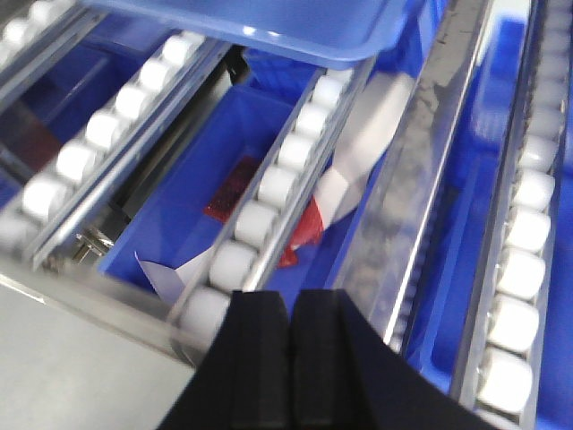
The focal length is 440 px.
From where the camera sits, does the roller track at pixel [269, 188] lie nearer than pixel [354, 76]?
yes

From where the camera sits, does pixel [79, 342] lie nearer than the blue tray at pixel [269, 21]?
no

From where the camera sits, does pixel [138, 412] lie nearer than pixel [266, 199]?
no

